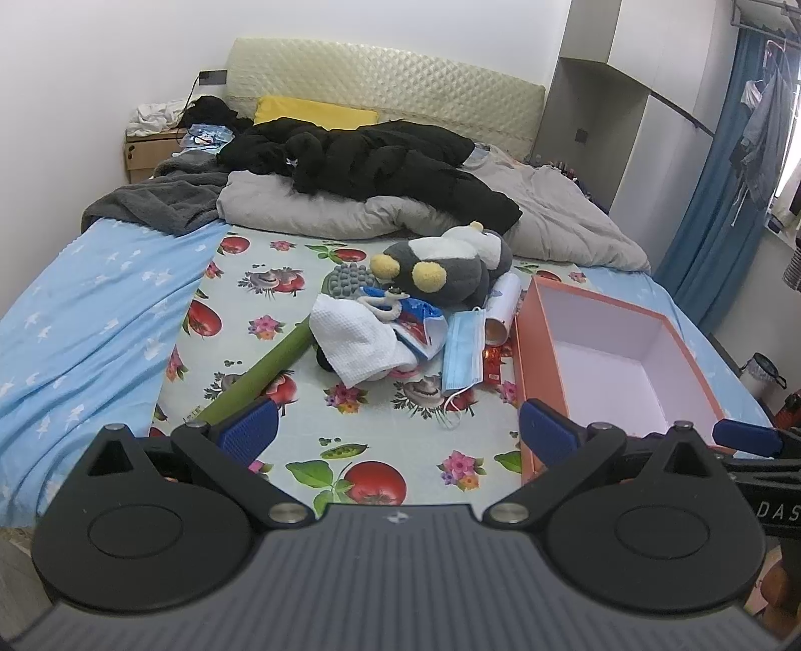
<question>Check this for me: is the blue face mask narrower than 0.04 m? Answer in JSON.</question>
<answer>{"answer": false}</answer>
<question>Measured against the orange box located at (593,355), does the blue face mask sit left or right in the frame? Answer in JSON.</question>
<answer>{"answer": "left"}</answer>
